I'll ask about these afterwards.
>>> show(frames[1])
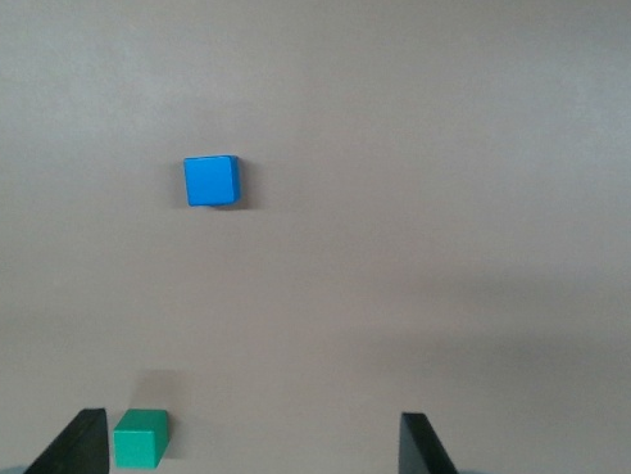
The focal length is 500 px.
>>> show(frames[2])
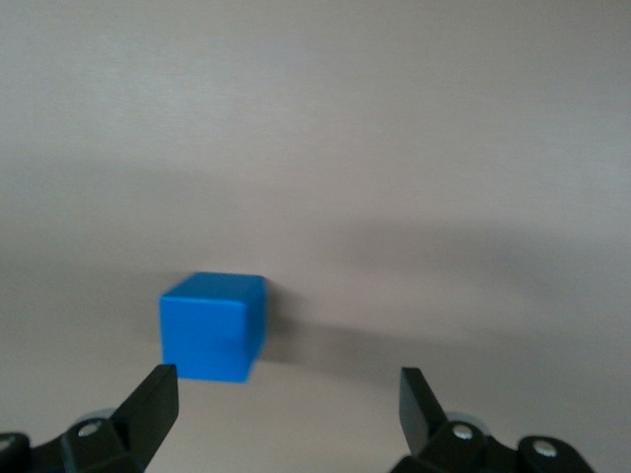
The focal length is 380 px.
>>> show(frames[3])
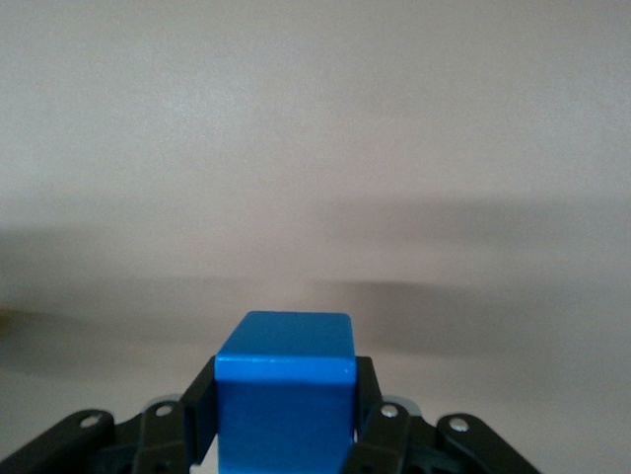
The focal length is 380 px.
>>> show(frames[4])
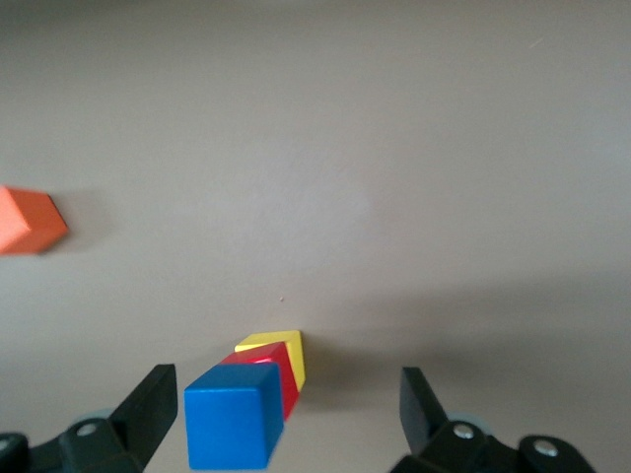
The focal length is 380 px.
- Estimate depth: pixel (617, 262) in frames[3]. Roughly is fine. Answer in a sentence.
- That's 268 mm.
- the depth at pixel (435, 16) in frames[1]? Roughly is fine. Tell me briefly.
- About 532 mm from the camera.
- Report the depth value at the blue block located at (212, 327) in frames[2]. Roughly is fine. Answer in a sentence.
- I'd say 208 mm.
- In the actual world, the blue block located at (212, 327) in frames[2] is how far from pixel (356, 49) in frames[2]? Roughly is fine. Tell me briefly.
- Straight line: 180 mm.
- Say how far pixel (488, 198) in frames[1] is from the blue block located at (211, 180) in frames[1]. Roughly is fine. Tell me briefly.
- About 305 mm apart.
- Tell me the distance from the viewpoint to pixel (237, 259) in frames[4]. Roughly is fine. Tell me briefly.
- About 373 mm.
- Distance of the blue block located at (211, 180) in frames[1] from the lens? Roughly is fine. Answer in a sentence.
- The camera is 506 mm from the blue block located at (211, 180) in frames[1].
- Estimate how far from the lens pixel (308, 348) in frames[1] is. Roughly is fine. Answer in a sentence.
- I'd say 591 mm.
